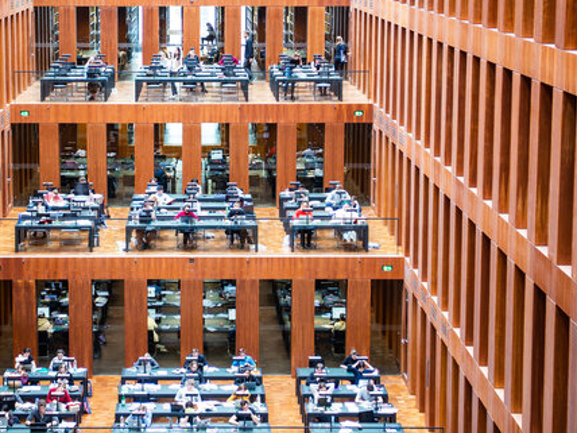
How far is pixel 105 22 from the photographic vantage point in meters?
42.8

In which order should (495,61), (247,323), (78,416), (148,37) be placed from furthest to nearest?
1. (148,37)
2. (247,323)
3. (78,416)
4. (495,61)

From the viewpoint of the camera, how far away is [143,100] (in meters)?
37.1

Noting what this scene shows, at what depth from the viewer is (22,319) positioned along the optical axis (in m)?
31.8

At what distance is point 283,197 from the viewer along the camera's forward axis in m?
35.5

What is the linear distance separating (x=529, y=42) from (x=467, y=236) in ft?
17.1

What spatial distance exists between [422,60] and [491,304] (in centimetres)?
834

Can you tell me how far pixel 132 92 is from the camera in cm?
3959

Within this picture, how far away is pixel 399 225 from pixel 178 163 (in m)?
9.30

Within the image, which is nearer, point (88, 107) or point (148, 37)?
point (88, 107)

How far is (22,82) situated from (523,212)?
22579 millimetres

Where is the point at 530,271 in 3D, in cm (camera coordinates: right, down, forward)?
(365, 84, 1942)

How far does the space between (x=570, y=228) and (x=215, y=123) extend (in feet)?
69.5

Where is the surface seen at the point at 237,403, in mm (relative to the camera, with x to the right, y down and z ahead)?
(-1019, 3778, 25428)

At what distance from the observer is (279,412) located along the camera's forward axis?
2904 cm

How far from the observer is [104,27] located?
4285 centimetres

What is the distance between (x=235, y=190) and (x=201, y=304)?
4.47 metres

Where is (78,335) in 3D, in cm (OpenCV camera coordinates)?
(-537, 304, 3206)

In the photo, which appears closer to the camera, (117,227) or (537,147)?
(537,147)

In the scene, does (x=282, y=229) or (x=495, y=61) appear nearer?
(x=495, y=61)

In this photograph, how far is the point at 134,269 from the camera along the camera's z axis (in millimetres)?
31144

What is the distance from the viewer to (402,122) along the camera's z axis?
3177 centimetres

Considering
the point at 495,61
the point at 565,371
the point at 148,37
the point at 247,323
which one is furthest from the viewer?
the point at 148,37
